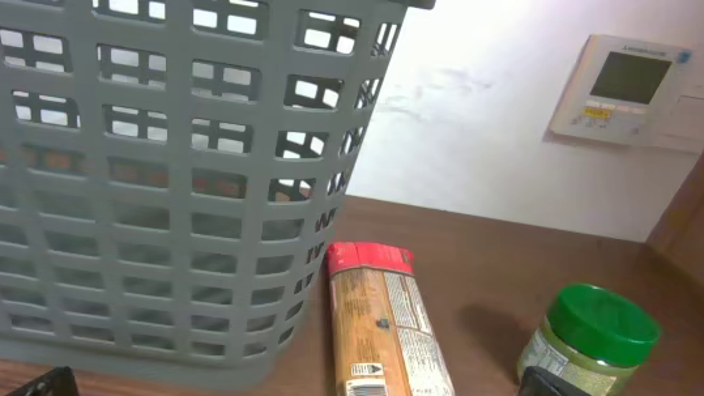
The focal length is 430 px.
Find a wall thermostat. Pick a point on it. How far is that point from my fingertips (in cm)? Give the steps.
Where the fingertips would meet: at (299, 389), depth ≈ 9.5 cm
Wall thermostat: at (622, 89), depth ≈ 53.5 cm
Forward = object depth − fingertip depth = 53.5 − 9.5 = 44.0 cm
Right of the fingertips ≈ 41.1 cm
Down from the fingertips ≈ -21.9 cm
Straight-line distance = √(forward² + right² + down²) = √(44.0² + 41.1² + (-21.9)²) = 64.1 cm
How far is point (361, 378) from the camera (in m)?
0.29
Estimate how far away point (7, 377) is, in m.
0.28
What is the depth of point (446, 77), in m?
0.54
